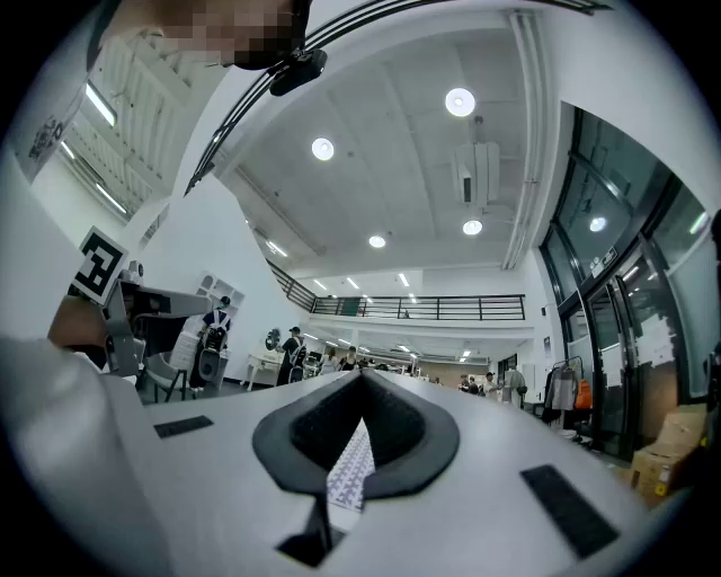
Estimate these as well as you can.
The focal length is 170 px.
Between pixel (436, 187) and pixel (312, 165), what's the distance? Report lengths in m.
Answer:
3.52
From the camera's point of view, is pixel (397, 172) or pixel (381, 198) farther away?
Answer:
pixel (381, 198)
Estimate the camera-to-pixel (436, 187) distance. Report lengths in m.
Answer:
4.10
